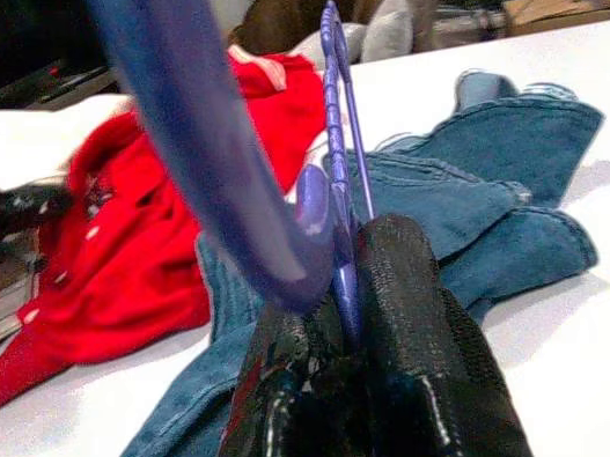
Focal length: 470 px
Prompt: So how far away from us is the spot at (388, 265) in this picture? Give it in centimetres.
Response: Roughly 7.4 cm.

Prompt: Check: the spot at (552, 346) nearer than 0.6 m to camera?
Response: Yes.

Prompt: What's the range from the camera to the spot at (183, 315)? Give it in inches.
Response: Roughly 12.9 in.

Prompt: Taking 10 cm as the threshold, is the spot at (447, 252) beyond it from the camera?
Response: Yes.

